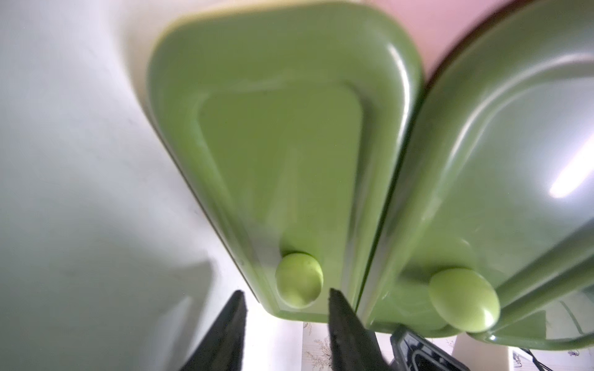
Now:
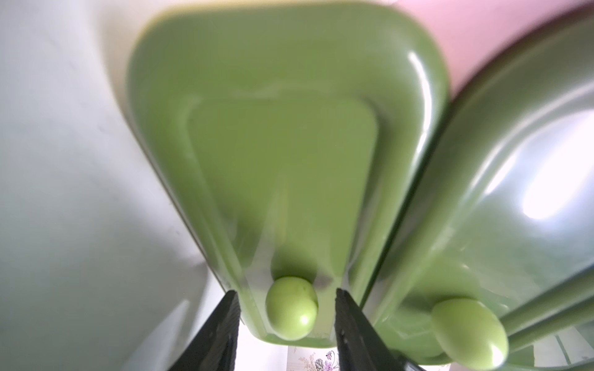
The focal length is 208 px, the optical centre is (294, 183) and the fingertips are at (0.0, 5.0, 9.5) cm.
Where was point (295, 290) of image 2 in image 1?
[301, 264]
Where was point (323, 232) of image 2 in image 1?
[323, 210]
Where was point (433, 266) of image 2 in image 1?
[426, 236]
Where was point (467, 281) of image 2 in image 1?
[461, 251]
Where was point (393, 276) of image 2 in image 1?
[390, 248]
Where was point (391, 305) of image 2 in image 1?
[390, 277]
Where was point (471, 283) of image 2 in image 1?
[465, 253]
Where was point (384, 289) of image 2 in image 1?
[383, 262]
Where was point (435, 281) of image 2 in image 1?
[429, 251]
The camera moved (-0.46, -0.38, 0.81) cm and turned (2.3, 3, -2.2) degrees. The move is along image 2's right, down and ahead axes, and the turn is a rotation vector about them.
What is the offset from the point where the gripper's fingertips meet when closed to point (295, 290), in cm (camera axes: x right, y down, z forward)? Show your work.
In image 1: (301, 264)
Lens distortion: small
With the camera's turn undone = (301, 264) rotated by (-2.3, -3, 2.2) degrees = (287, 274)
Shift in y = 274 - 290 = -16 px
Pixels from centre = 274 - 183 = 91 px
Depth = (focal length * move down - pixels from centre * move ahead) / shift = (208 * (-0.38) - 91 * 0.81) / (-16) = (-79.04 - 73.71) / (-16) = -152.75 / (-16) = 9.5 cm
Right of the camera ~ 0.1 cm
Down from the camera ~ 4.6 cm
Offset = (right, down, depth) - fingertips = (0.1, 4.6, 9.5) - (0.0, 5.0, 9.5) = (0.1, -0.4, 0.0) cm
Between the fingers? yes
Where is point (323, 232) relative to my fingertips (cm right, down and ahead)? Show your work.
In image 1: (323, 210)
Lens distortion: small, but non-square pixels can throw off triangulation
Estimated depth ~ 7.9 cm
Right of the camera = (x - centre x) * depth / focal length = (323 - 294) * 7.9 / 208 = 1.1 cm
Down from the camera = (y - centre y) * depth / focal length = (232 - 183) * 7.9 / 208 = 1.9 cm
Offset = (right, down, depth) - fingertips = (1.1, 1.9, 7.9) - (0.0, 5.0, 9.5) = (1.1, -3.1, -1.6) cm
Between the fingers? no
